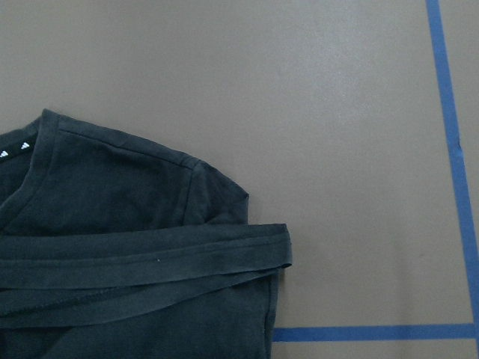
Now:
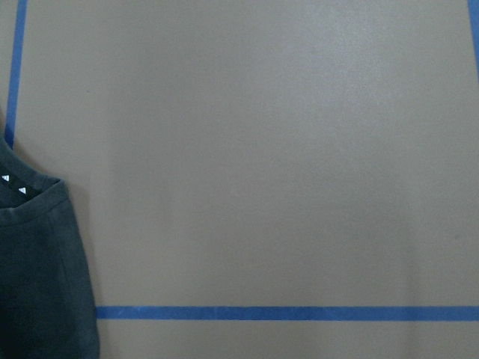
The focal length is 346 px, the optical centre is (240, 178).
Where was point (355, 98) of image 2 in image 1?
[323, 112]
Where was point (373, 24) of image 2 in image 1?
[340, 38]
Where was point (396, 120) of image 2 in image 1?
[363, 133]
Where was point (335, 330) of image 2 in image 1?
[306, 344]
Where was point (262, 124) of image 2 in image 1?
[232, 139]
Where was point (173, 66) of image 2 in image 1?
[143, 83]
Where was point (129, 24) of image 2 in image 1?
[100, 41]
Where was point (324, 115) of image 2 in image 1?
[293, 129]
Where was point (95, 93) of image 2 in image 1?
[66, 111]
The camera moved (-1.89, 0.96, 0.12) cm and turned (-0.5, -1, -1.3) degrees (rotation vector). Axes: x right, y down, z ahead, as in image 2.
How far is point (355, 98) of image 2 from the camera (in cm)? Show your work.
In image 1: (323, 112)
Lens distortion: small
Corrected for the turn = (323, 112) rotated by (0.5, 1, 1.3) degrees = (331, 111)
Shift in x = 331 - 355 = -24 px
Pixels from centre = 331 - 240 = 91 px
Depth = (focal length * move right - pixels from centre * move ahead) / shift = (346 * (-1.89) - 91 * 0.12) / (-24) = (-653.94 - 10.92) / (-24) = -664.86 / (-24) = 27.7 cm
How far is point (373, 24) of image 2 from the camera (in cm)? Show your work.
In image 1: (340, 38)
Lens distortion: small
Corrected for the turn = (340, 38) rotated by (0.5, 1, 1.3) degrees = (350, 36)
Shift in x = 350 - 373 = -23 px
Pixels from centre = 350 - 240 = 110 px
Depth = (focal length * move right - pixels from centre * move ahead) / shift = (346 * (-1.89) - 110 * 0.12) / (-23) = (-653.94 - 13.2) / (-23) = -667.14 / (-23) = 29.0 cm
